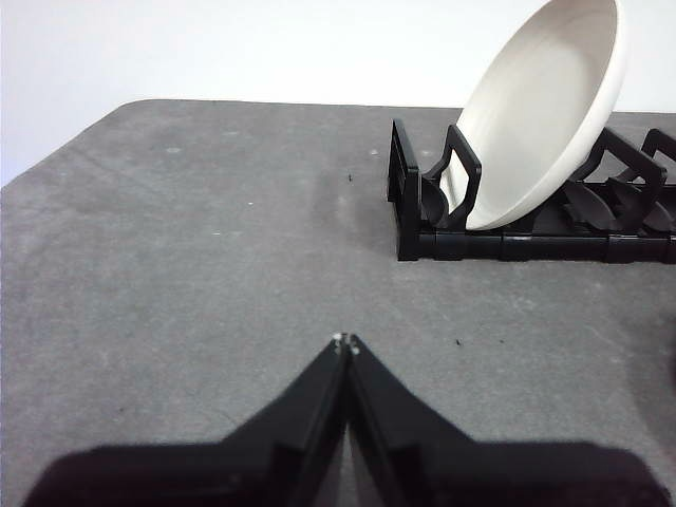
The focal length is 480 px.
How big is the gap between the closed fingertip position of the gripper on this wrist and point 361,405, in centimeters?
3.8

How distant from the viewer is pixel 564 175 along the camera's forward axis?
0.982 feet

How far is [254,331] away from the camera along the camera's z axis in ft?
1.00

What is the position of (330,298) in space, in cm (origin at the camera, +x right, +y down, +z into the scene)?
(-1.1, 3.1, 33.4)

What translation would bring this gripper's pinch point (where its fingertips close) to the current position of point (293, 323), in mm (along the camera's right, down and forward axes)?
(-34, 18, 179)

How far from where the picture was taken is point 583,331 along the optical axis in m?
0.31

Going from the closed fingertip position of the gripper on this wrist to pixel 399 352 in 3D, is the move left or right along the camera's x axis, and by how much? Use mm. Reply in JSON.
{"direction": "right", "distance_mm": 33}

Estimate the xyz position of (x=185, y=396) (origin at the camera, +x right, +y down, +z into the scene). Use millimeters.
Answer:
(-87, 77, 261)

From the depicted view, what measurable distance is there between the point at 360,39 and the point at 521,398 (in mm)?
579

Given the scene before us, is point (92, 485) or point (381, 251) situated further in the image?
point (381, 251)

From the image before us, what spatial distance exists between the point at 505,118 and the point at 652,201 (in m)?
0.14

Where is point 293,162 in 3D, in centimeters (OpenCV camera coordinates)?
(-5.9, -10.3, 53.6)

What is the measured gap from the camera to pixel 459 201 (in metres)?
0.41

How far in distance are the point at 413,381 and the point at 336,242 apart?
15.5 cm

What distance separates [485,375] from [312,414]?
214 millimetres

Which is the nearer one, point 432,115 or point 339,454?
point 339,454

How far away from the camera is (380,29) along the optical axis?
68.1 cm

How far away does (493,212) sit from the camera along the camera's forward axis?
36.3 cm

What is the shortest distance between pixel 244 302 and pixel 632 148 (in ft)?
1.07

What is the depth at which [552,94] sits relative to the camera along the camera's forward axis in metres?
0.38

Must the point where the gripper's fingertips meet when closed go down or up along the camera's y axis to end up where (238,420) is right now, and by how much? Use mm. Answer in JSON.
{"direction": "down", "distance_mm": 59}

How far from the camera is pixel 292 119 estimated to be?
0.67 metres

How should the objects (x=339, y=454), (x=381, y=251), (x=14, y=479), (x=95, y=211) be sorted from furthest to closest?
(x=95, y=211) > (x=381, y=251) > (x=14, y=479) > (x=339, y=454)

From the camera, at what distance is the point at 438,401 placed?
0.858 ft

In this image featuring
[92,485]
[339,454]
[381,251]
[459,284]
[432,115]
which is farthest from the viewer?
[432,115]

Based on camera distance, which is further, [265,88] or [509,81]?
[265,88]

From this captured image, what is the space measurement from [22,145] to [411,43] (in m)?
0.62
